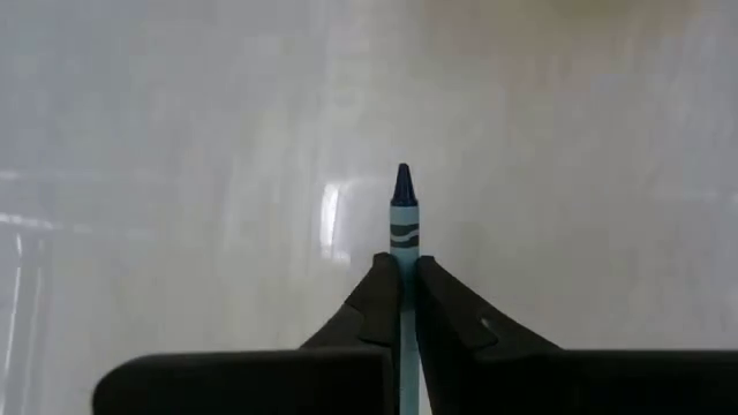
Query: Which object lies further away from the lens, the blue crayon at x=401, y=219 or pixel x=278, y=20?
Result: pixel x=278, y=20
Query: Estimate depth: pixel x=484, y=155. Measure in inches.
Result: around 6.7 in
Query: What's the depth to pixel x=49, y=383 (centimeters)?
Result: around 19.0 cm
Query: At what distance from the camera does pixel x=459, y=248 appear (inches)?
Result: around 6.7 in
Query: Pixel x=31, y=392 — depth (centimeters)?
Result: around 19.1 cm
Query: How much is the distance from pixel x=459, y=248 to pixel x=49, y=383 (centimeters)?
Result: around 21.8 cm
